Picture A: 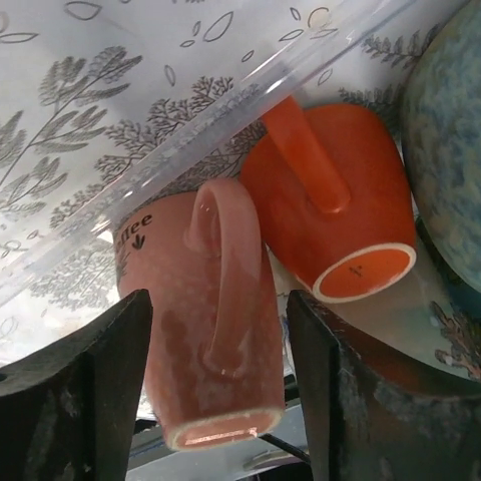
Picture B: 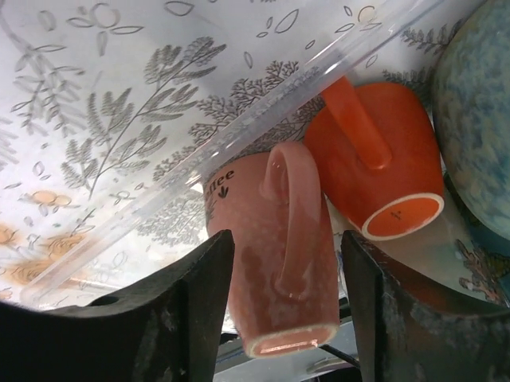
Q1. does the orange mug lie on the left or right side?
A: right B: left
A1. A

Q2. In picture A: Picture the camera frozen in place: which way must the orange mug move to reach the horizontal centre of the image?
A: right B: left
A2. B

